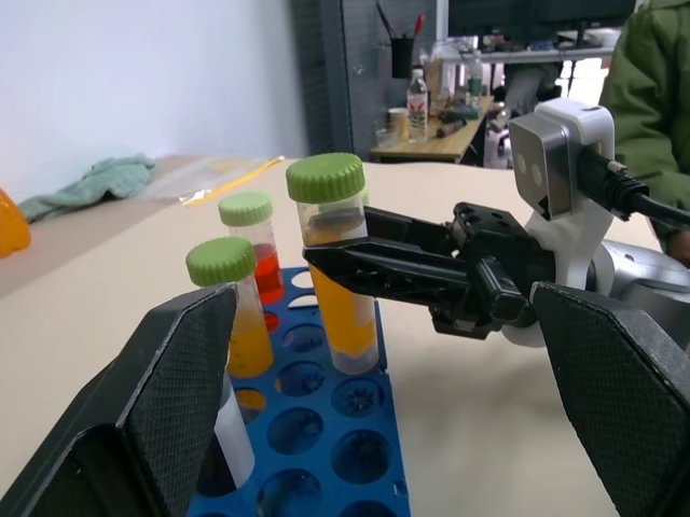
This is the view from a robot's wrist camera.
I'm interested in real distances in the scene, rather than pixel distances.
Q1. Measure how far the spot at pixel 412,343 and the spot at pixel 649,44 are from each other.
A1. 95.6 centimeters

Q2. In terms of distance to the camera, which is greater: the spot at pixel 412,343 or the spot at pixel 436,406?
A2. The spot at pixel 412,343

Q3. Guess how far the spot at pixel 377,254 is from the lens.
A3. 19.3 centimeters

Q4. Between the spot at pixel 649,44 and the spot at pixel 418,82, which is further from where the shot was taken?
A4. The spot at pixel 418,82

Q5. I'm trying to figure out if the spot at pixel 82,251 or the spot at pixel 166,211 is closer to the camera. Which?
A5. The spot at pixel 82,251

